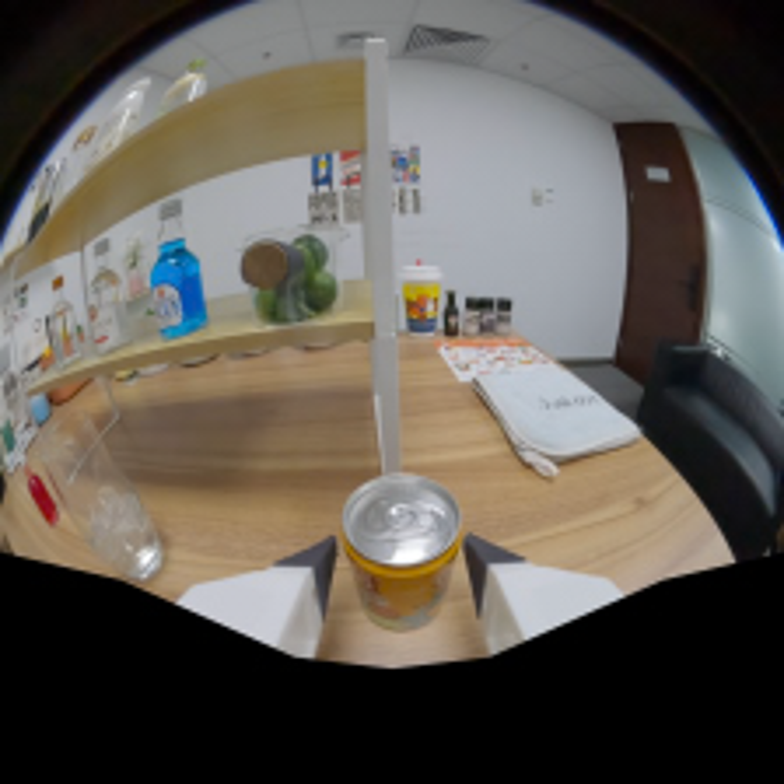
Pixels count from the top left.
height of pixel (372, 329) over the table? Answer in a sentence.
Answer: It's 6.1 inches up.
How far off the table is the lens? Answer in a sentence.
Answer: The camera is at 7.9 inches.
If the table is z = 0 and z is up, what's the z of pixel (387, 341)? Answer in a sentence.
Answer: Its height is 5.8 inches.
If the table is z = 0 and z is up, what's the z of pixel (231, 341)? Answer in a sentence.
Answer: Its height is 6.1 inches.
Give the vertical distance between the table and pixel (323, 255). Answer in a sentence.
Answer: It's 7.7 inches up.
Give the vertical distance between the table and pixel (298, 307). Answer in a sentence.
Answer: It's 6.7 inches up.
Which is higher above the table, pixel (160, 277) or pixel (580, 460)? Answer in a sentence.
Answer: It's pixel (160, 277).
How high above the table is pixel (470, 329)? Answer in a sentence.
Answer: Its height is 0.7 inches.
